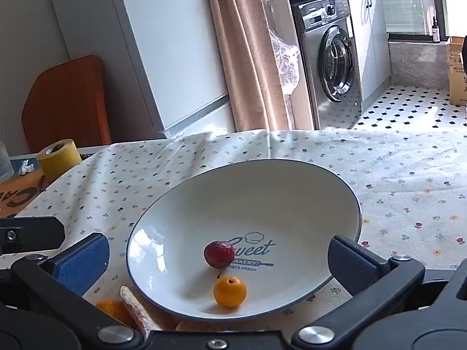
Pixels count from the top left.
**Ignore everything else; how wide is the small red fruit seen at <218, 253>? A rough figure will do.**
Something like 27mm.

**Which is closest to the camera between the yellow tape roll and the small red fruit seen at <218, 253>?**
The small red fruit is closest.

